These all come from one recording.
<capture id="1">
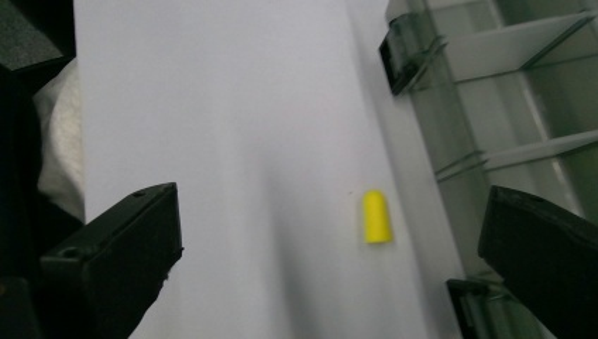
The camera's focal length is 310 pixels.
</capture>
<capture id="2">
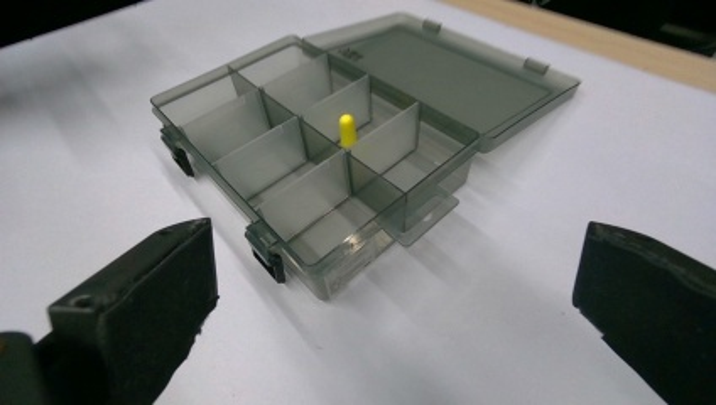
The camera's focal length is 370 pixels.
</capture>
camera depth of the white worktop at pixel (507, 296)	19 cm
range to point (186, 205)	25 cm
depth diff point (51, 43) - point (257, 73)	14 cm
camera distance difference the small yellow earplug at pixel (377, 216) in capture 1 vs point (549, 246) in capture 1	7 cm
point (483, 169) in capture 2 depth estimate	25 cm
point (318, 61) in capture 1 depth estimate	17 cm
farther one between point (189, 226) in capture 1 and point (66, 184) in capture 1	Point (66, 184) in capture 1
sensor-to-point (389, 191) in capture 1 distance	15 cm
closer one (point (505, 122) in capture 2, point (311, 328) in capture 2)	Point (311, 328) in capture 2
